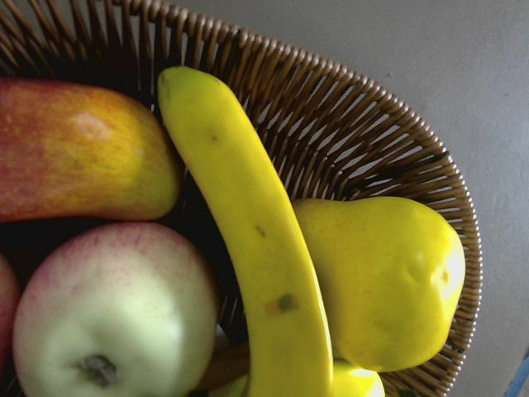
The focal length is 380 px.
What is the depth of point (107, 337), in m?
0.13
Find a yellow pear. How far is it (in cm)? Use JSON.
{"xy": [388, 281], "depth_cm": 14.6}
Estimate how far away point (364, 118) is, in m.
0.17
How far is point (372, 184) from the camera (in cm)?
20.5
